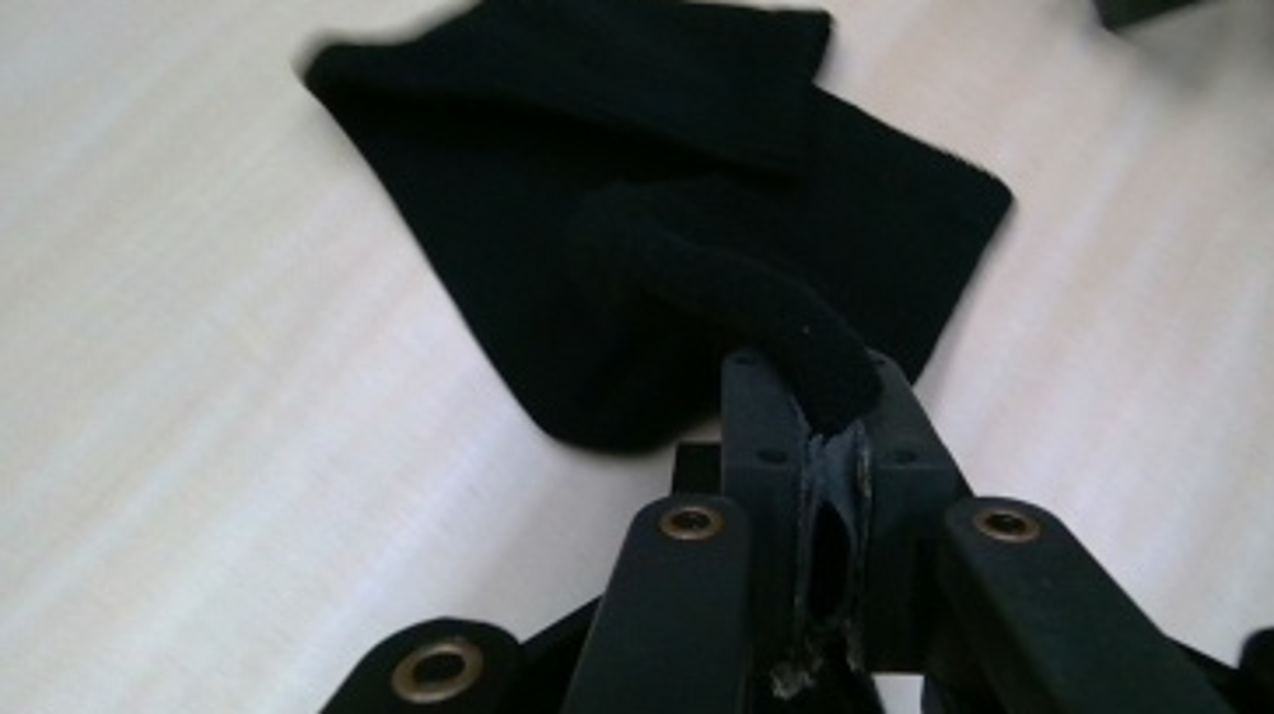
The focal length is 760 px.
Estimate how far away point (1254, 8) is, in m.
0.26
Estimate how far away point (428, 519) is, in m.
0.18
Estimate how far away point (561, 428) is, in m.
0.19
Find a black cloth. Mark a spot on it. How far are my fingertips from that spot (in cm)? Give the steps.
Where the fingertips would meet: pixel (803, 418), depth ≈ 11.4 cm
Black cloth: pixel (509, 106), depth ≈ 21.7 cm
Forward = object depth - fingertip depth = 21.7 - 11.4 = 10.3 cm
Right of the fingertips ≈ -7.5 cm
Down from the fingertips ≈ -8.2 cm
Distance = √(forward² + right² + down²) = √(10.3² + (-7.5)² + (-8.2)²) = 15.2 cm
